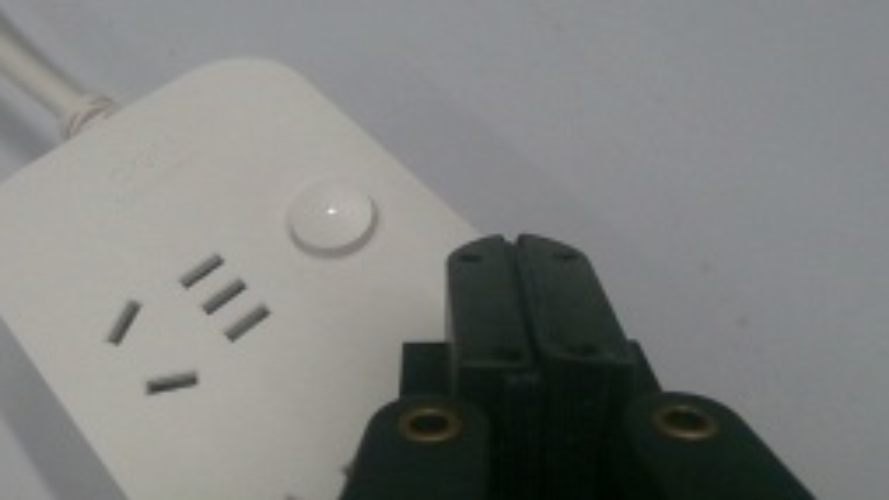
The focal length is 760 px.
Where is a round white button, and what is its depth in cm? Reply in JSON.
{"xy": [330, 215], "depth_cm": 12.7}
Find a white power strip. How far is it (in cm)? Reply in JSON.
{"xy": [204, 253], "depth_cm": 12.5}
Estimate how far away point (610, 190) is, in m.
0.17
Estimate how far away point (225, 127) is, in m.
0.14
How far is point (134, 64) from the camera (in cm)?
19.0
